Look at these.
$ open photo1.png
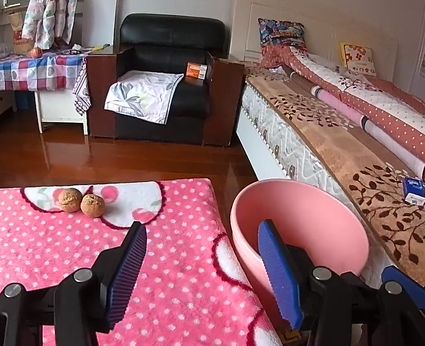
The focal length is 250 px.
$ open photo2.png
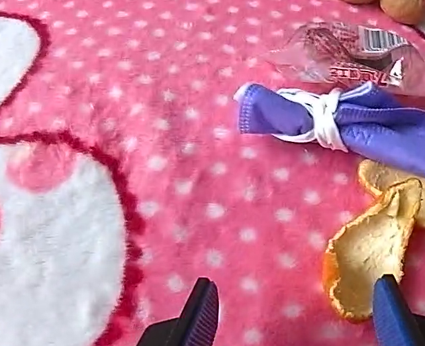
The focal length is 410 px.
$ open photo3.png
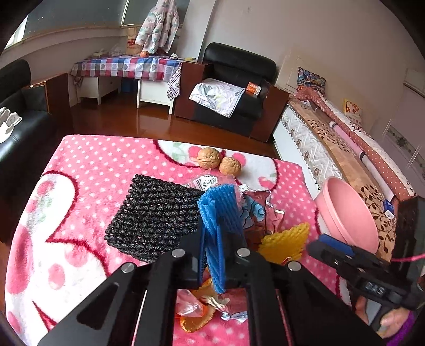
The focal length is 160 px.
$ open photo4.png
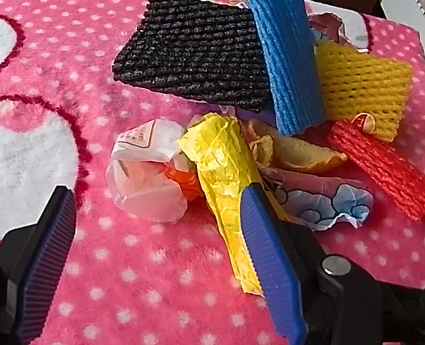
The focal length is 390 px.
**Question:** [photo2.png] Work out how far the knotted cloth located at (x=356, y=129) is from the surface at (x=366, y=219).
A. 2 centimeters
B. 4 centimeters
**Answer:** B

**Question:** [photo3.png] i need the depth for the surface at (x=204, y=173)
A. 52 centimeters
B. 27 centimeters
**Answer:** B

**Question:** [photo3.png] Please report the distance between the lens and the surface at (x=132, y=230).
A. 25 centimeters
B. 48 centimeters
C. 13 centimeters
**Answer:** C

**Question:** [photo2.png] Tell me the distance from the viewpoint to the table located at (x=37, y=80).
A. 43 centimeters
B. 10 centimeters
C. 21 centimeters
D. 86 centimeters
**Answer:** C

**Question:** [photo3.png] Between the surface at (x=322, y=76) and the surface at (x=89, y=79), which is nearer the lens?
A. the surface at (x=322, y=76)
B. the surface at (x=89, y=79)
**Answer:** B

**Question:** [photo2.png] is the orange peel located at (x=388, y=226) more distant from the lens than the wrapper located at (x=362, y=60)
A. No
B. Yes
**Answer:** A

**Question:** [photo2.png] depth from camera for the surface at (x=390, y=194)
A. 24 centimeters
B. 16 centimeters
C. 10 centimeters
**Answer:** B

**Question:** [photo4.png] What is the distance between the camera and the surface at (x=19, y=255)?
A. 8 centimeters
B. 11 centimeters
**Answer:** A

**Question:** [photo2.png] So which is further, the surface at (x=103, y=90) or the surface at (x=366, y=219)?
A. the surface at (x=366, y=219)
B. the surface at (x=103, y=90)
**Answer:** B

